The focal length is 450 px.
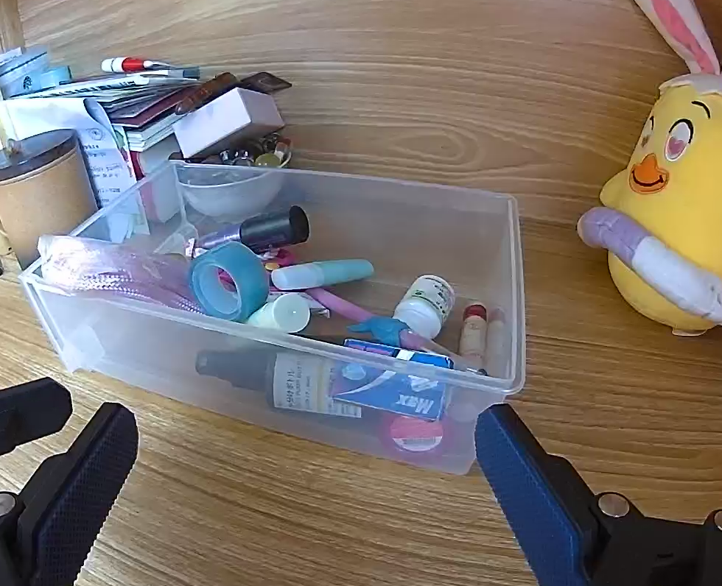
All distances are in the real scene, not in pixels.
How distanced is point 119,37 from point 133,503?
1.469 feet

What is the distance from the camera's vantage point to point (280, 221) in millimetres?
300

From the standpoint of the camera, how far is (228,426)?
226mm

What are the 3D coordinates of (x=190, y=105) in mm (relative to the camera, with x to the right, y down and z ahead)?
(-133, -151, 323)

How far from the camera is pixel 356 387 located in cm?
17.9

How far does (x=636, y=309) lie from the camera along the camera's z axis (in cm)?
27.6

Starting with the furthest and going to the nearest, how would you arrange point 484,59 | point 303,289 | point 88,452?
point 484,59 → point 303,289 → point 88,452

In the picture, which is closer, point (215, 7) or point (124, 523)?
point (124, 523)

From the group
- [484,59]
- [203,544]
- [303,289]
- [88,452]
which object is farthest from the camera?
[484,59]

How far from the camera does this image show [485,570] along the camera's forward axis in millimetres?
165

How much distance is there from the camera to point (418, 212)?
29.4 cm

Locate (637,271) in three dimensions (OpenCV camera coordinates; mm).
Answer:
(164, -12, 233)

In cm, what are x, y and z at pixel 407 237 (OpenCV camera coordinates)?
(3.2, -3.8, 30.8)

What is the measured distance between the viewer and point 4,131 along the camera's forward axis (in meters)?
0.293

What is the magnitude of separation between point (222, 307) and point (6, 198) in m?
0.222

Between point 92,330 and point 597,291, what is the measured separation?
342 mm

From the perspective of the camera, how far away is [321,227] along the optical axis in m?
0.322

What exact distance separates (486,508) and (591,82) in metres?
0.324

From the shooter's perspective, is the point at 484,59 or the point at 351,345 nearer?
the point at 351,345

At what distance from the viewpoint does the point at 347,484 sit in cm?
20.2

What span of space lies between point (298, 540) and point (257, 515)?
23 mm

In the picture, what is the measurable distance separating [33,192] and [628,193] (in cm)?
42.9
